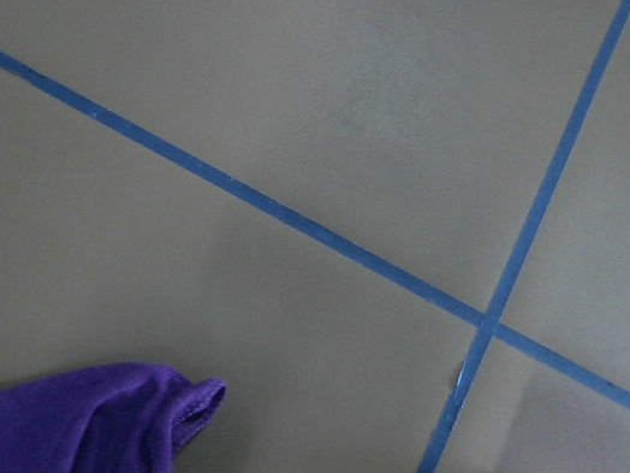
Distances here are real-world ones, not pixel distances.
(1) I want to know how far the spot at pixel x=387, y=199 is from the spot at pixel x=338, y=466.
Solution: About 16.7cm.
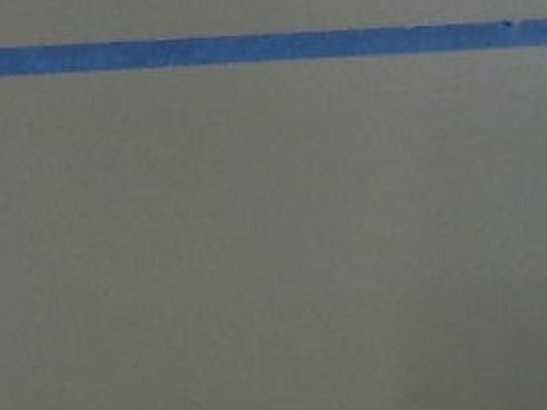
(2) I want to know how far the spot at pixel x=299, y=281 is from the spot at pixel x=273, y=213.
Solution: About 2.2cm.
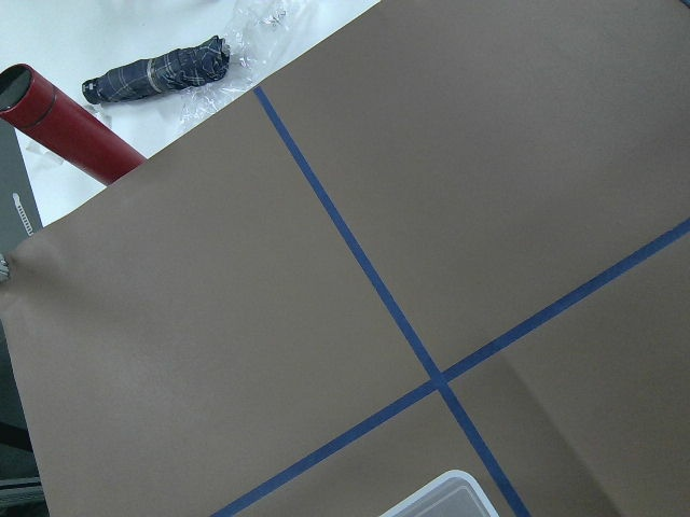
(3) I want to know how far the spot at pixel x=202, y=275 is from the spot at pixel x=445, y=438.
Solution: About 29.4cm.
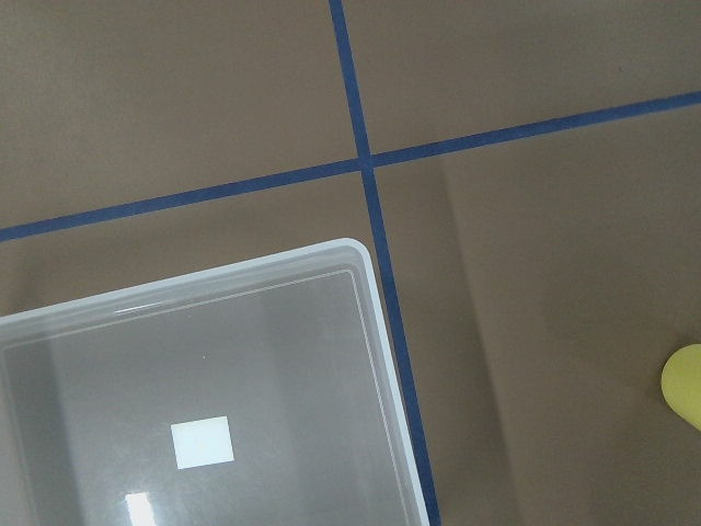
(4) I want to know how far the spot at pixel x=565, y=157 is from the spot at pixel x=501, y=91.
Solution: About 7.1cm.
